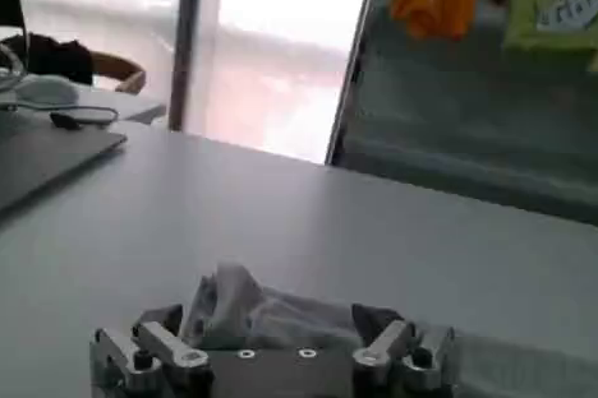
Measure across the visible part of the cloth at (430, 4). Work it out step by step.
True size ≈ 18.3 cm
Opposite edges: (391, 4), (474, 4)
Size in the image = 474 − 391 = 83 px
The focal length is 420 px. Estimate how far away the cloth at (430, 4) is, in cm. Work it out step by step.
Depth = focal length × true size / size in the image = 420 × 18.3 / 83 = 92.6 cm
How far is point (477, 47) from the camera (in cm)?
129.7
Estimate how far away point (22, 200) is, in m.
0.36
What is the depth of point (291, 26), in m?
1.60
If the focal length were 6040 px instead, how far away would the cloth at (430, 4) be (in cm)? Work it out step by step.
Depth = focal length × true size / size in the image = 6040 × 18.3 / 83 = 1331.7 cm
